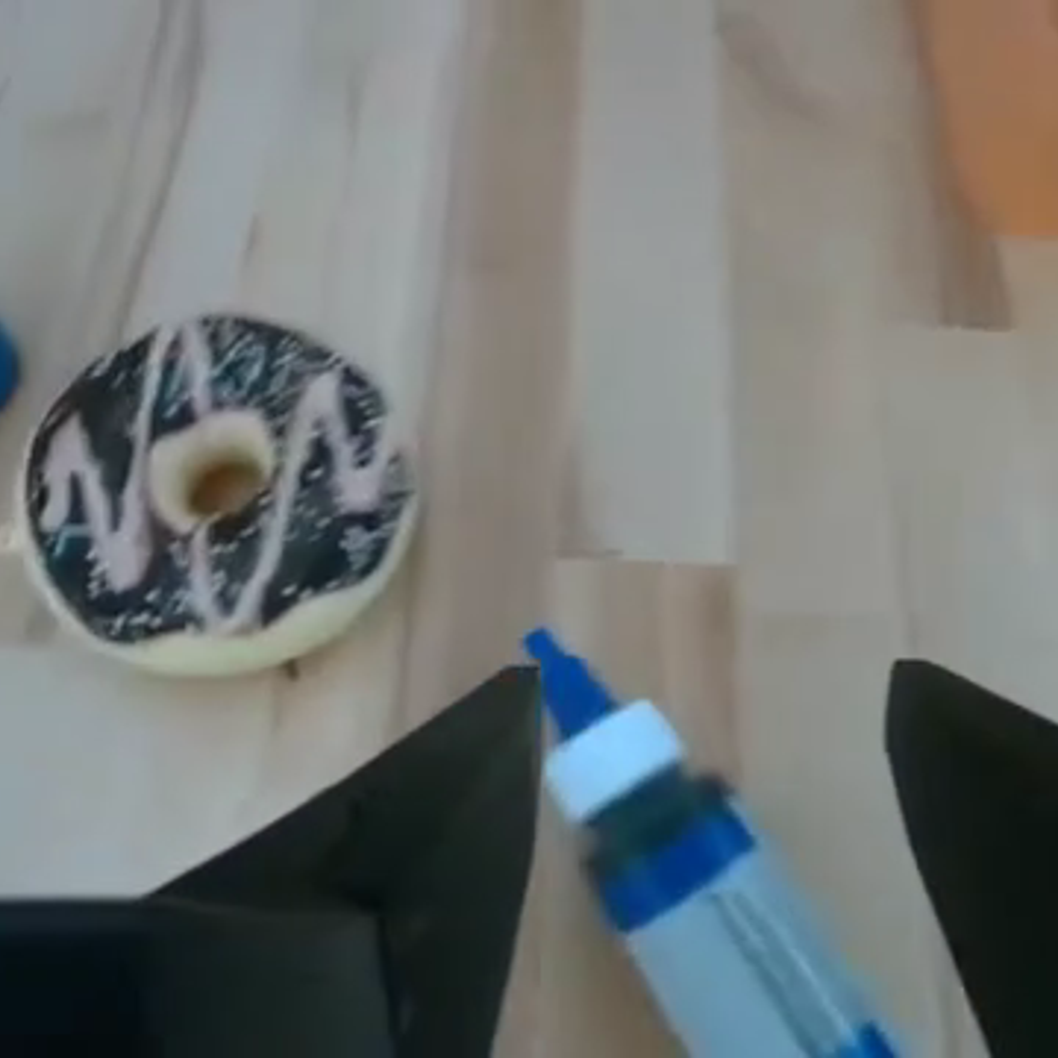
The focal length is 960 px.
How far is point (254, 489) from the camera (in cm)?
20.4
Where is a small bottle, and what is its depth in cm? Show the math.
Pixel: (680, 865)
Edges: (602, 913), (747, 823)
Span in the image = √((747 − 602)² + (913 − 823)²) = 171 px
Physical span ≈ 3.3 cm
Distance = focal length × physical span / span in the image = 960 × 3.3 / 171 = 18.5 cm
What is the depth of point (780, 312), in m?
0.272
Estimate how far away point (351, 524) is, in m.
0.200
